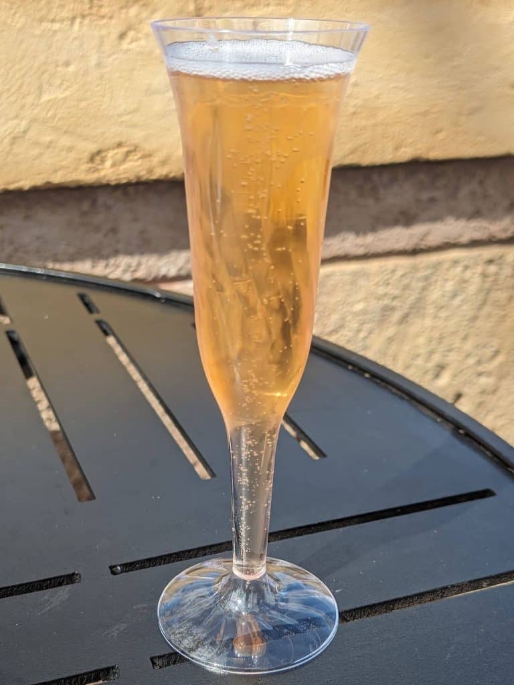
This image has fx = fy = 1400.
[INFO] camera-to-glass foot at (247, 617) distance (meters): 0.407
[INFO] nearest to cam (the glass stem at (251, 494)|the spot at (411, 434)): glass stem at (251, 494)
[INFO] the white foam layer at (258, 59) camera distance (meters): 0.350
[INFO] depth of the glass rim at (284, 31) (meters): 0.348
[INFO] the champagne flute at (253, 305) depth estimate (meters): 0.372
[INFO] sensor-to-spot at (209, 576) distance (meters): 0.417
